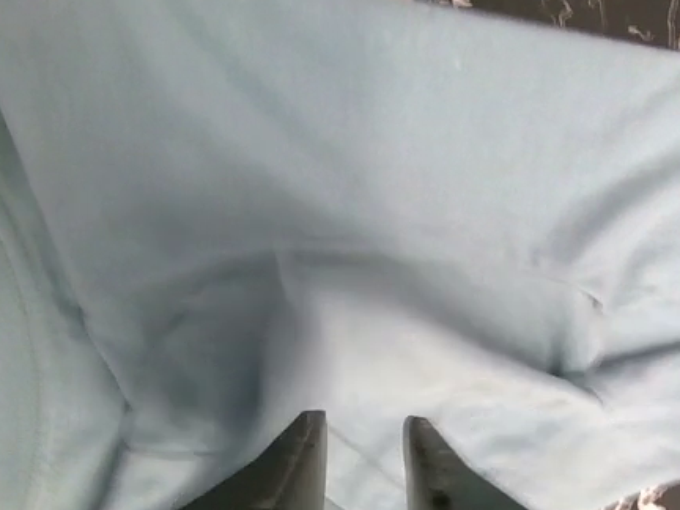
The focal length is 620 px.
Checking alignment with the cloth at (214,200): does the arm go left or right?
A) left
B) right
A
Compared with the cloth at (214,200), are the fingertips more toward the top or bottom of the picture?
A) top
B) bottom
B
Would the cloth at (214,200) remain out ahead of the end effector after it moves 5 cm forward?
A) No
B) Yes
B
